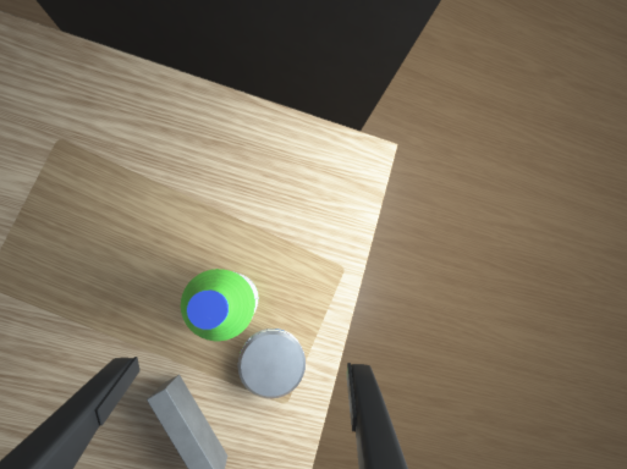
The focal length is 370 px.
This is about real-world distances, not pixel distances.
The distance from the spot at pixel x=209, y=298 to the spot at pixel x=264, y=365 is 7.8 inches.
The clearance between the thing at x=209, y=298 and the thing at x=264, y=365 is 0.8 inches.
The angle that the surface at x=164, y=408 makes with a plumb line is 90°.
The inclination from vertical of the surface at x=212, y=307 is 90°.
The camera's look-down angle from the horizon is 80°.
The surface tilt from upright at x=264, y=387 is 89°.
